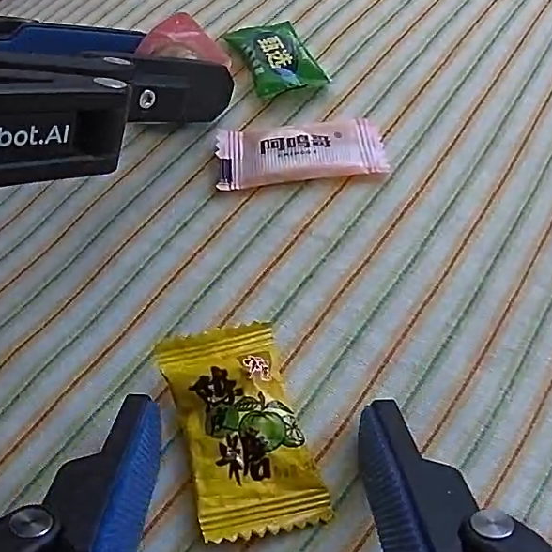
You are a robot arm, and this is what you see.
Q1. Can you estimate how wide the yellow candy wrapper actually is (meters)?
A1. 0.025

